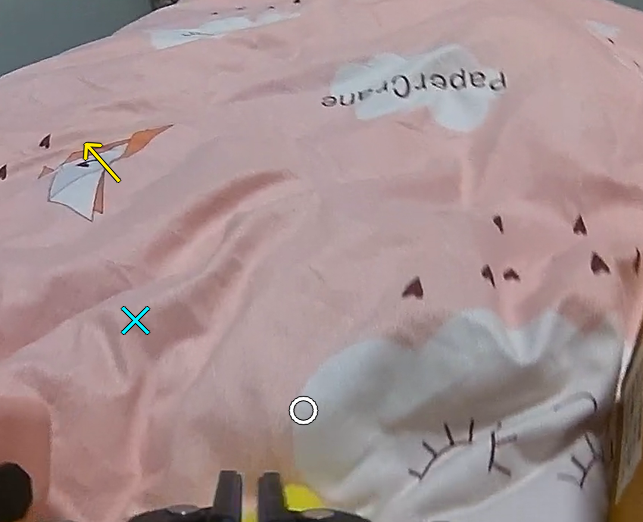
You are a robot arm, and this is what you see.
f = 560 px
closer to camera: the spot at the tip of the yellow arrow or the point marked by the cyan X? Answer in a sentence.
When the spot at the tip of the yellow arrow and the point marked by the cyan X are compared by distance to the camera, the closer is the point marked by the cyan X.
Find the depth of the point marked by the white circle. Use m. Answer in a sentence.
In camera coordinates, the point marked by the white circle has a depth of 0.227 meters.
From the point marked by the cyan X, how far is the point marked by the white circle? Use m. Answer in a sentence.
The distance from the point marked by the cyan X to the point marked by the white circle is 0.096 meters.
